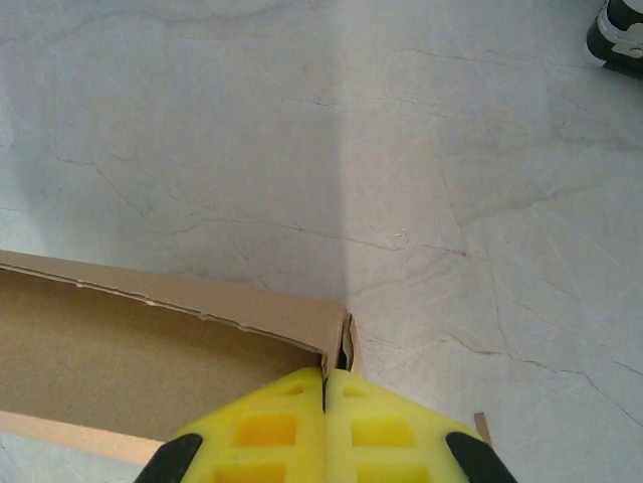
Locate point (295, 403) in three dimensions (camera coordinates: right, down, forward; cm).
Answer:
(-0.4, 3.0, 7.5)

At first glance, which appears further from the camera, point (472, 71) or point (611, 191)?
point (472, 71)

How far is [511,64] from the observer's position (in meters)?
0.22

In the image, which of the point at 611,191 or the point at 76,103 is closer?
the point at 611,191

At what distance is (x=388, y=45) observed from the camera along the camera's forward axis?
242 millimetres

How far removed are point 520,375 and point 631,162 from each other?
125 mm

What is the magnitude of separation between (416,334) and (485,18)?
0.19 meters

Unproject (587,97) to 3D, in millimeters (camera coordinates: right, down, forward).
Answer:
(146, -79, 212)

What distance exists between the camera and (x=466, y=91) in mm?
228

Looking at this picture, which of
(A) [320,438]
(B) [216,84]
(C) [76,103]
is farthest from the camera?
(C) [76,103]

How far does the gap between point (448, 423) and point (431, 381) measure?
16.2 cm

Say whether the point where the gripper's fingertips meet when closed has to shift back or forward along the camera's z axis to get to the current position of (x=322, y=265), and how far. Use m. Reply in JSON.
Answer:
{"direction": "forward", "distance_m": 0.145}

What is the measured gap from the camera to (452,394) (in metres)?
0.21

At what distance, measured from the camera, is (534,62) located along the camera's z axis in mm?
220

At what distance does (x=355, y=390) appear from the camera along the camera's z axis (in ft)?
0.26

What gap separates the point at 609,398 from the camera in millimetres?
194

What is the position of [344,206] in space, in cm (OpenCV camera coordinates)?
(1.6, -2.2, 23.8)

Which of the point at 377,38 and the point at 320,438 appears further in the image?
the point at 377,38

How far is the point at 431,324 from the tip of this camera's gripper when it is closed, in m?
0.14

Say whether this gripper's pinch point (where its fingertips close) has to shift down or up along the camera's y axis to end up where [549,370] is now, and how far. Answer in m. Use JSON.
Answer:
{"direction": "down", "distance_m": 0.031}

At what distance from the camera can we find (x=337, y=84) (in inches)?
9.76

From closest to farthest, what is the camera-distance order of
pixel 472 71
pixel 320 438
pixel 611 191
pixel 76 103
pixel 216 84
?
pixel 320 438
pixel 611 191
pixel 472 71
pixel 216 84
pixel 76 103

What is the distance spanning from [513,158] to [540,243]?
49 millimetres

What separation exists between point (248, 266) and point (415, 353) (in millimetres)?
113

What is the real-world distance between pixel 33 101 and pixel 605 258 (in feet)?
1.33

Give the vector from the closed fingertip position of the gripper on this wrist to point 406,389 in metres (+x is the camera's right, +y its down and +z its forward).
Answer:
(0.048, 0.046, 0.126)

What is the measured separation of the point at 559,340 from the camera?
20.3cm
